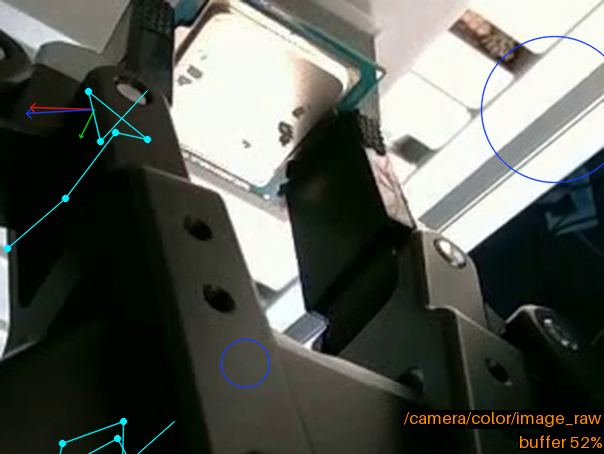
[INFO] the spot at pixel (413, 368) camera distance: 10.7 cm
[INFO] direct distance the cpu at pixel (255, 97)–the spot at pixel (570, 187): 124.6 cm
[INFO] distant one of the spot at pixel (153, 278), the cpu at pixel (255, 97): the cpu at pixel (255, 97)
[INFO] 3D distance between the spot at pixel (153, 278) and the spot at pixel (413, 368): 4.1 cm
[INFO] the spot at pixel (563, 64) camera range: 22.9 cm
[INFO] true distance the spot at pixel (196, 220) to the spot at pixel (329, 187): 5.9 cm
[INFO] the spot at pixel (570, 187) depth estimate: 132.2 cm
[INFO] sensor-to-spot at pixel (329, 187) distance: 14.8 cm
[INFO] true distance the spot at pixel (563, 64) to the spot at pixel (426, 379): 15.1 cm
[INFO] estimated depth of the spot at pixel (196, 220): 9.2 cm
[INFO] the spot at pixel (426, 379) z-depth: 10.3 cm
